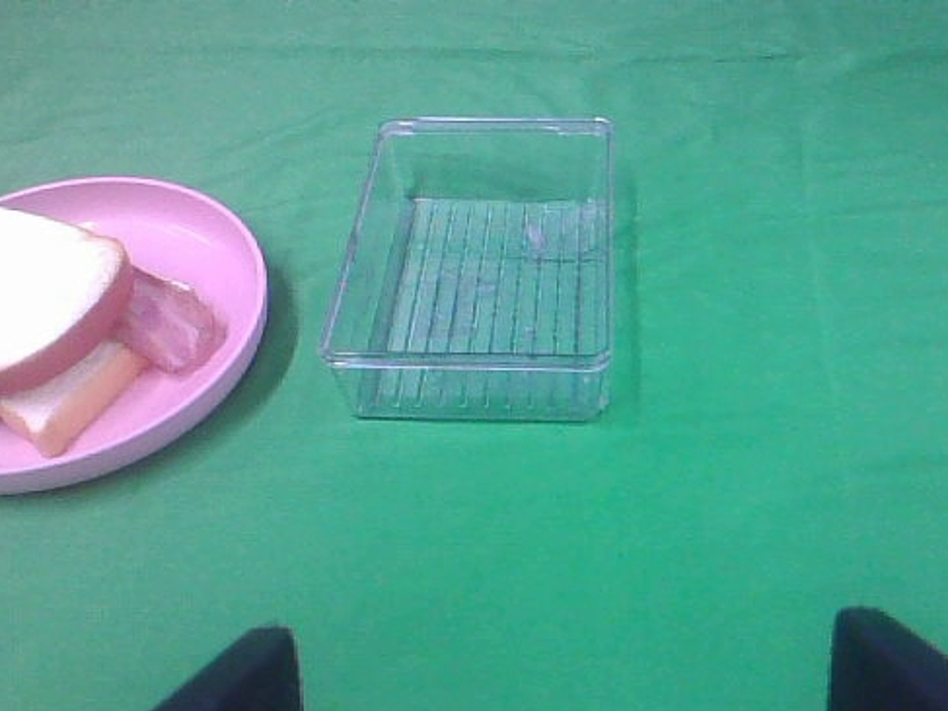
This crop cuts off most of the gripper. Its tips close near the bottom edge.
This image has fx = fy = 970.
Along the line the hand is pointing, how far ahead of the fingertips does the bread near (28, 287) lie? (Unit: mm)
~343 mm
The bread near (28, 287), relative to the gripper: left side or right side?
Left
